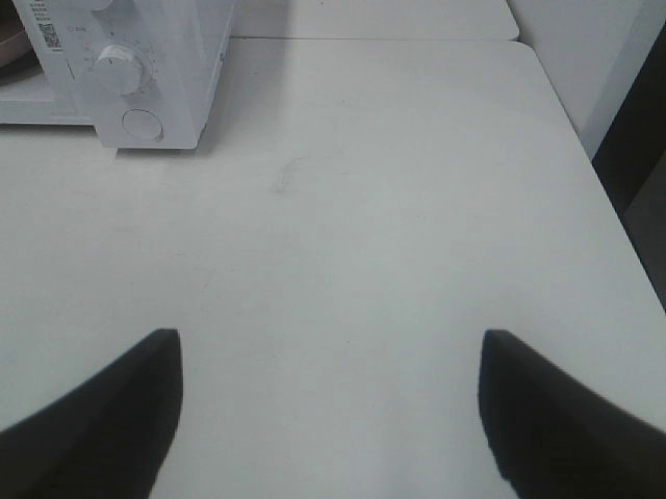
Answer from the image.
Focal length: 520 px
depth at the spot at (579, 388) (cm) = 9.1
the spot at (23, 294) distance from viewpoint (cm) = 42.0
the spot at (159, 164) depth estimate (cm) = 52.5
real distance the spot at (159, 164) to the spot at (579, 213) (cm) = 41.1
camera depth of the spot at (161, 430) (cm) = 10.5
